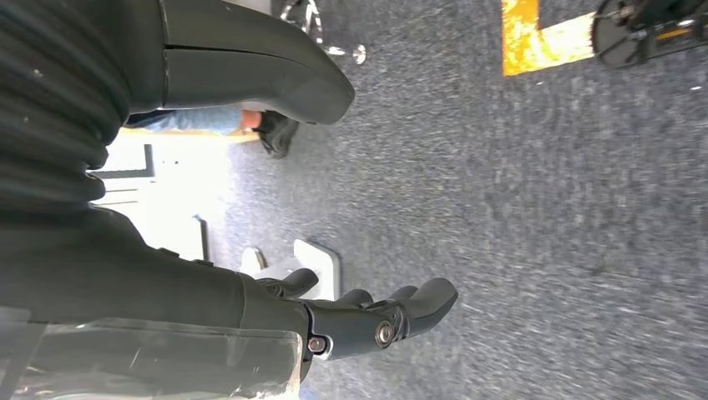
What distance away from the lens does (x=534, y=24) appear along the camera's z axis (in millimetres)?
593

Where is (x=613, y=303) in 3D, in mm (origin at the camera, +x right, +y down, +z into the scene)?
(397, 151, 543)

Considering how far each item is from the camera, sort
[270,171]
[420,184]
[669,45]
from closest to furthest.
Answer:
[669,45] → [420,184] → [270,171]

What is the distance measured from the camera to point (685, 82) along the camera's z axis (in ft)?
1.47

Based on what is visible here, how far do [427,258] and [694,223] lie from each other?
49.9 centimetres

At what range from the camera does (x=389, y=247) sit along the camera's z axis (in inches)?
39.00

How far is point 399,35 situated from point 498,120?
14.06 inches

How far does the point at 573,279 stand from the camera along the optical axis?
23.16 inches

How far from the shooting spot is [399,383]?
1020 mm

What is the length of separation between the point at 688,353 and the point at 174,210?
349.6 cm

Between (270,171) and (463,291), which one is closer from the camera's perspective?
(463,291)

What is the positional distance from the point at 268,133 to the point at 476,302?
1.02 meters

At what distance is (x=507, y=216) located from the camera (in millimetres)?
676

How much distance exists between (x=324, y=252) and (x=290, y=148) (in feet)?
1.53

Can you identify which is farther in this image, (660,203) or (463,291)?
(463,291)

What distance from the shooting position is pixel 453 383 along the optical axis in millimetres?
840

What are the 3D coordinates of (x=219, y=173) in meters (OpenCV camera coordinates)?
(-0.913, -0.214, 2.470)

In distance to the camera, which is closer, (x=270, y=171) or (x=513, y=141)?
(x=513, y=141)

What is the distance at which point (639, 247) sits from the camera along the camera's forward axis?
0.51 metres

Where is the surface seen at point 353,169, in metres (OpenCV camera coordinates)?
(0.003, -0.107, 1.096)

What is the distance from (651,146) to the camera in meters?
0.48

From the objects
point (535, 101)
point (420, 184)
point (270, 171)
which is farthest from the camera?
point (270, 171)

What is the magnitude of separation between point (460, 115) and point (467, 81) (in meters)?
0.07
